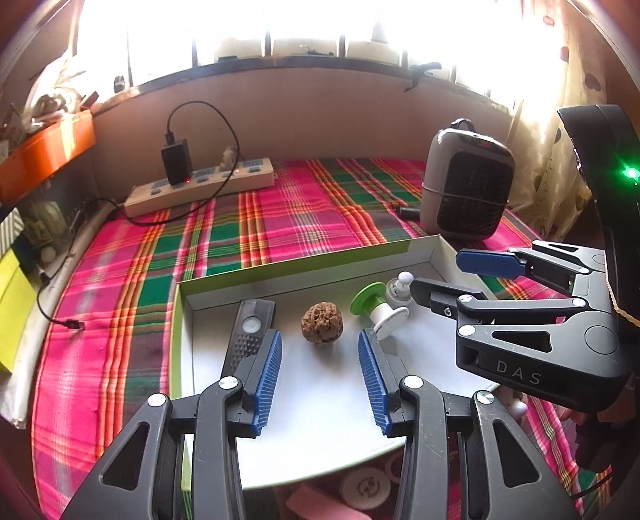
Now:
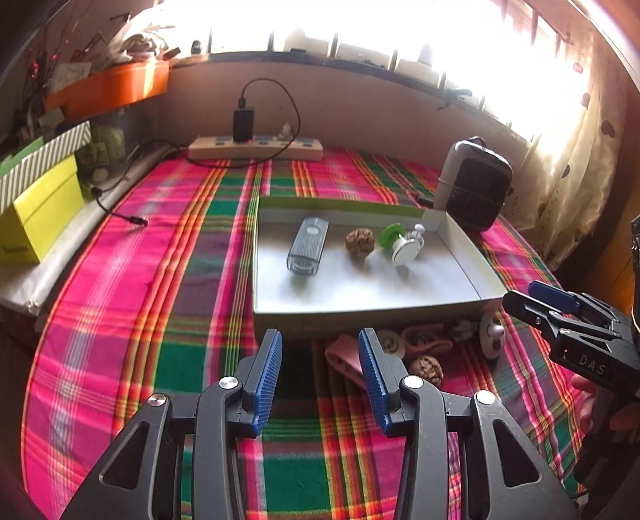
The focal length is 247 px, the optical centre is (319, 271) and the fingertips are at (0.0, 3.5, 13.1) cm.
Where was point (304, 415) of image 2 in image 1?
out of view
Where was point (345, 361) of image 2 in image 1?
[308, 518]
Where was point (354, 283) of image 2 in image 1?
[320, 387]
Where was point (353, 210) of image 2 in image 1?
[310, 269]
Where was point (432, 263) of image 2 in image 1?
[427, 319]
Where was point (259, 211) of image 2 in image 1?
[184, 303]
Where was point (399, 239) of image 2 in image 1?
[379, 305]
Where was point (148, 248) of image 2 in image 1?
[88, 361]
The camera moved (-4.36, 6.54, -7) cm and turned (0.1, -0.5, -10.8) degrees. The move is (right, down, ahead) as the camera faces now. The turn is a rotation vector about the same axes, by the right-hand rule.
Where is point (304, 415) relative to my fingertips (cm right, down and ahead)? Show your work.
Same point in image 1: out of view, so can't triangulate
Depth ≈ 13.4 cm
Right of the camera ≈ -0.9 cm
Down from the camera ≈ 8.8 cm
From the fingertips = (right, down, depth) - fingertips = (-0.9, 8.8, 13.4) - (0.0, 3.5, 13.1) = (-0.9, 5.3, 0.3) cm
Between the fingers? no
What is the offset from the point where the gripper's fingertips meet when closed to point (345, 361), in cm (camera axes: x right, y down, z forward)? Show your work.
Same point in image 1: (308, 518)
Lens distortion: too large to triangulate
Depth ≈ 14.5 cm
Right of the camera ≈ 1.6 cm
Down from the camera ≈ 5.5 cm
From the fingertips = (right, down, depth) - fingertips = (1.6, 5.5, 14.5) - (0.0, 3.5, 13.1) = (1.6, 2.0, 1.4) cm
Between the fingers? no
